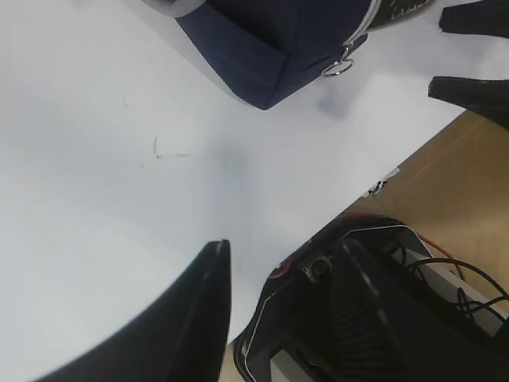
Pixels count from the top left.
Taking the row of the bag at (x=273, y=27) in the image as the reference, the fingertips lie below it.
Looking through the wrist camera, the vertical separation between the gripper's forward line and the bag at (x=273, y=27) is 53 mm up.
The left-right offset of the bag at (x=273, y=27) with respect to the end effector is 4 mm to the left.
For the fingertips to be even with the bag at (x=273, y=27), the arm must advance 182 mm.
